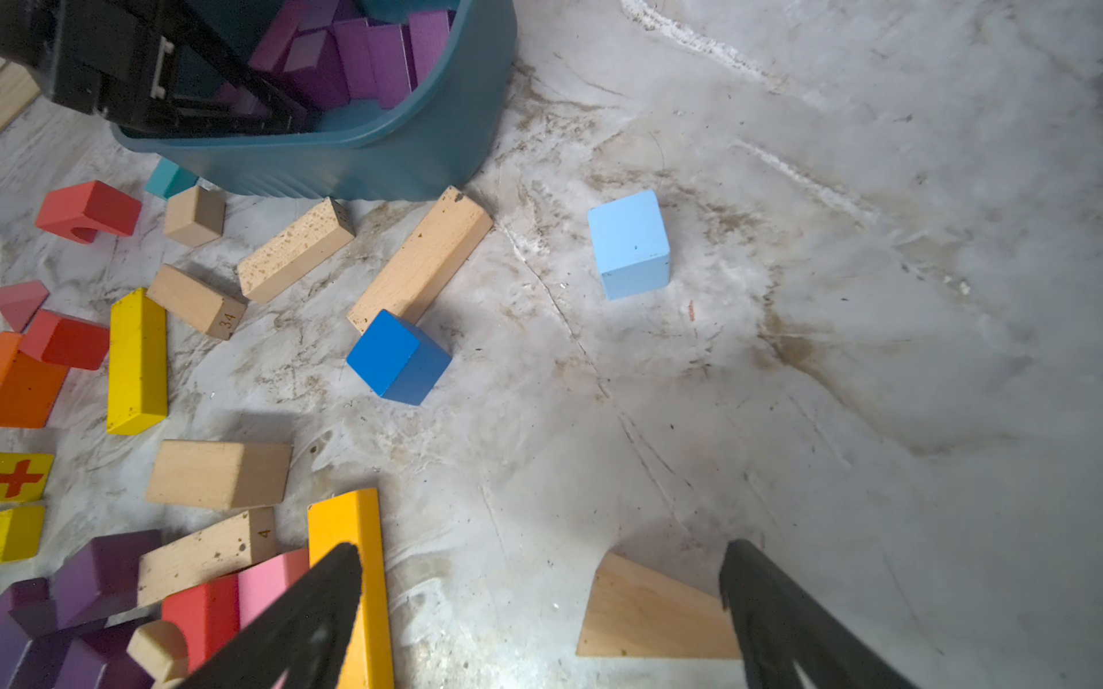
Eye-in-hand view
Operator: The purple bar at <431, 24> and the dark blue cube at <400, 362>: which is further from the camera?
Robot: Looks like the purple bar.
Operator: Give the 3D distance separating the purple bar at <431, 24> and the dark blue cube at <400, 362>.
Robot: About 0.198 m, straight-line.
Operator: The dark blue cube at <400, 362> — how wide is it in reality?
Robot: I'd put it at 0.040 m.
